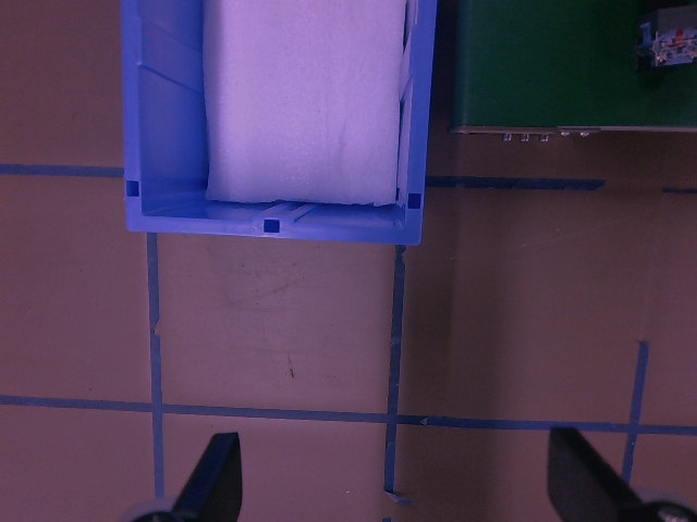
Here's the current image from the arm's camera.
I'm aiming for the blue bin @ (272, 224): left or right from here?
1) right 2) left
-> 2
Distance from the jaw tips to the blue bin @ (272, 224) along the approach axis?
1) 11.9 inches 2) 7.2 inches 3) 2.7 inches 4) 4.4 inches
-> 2
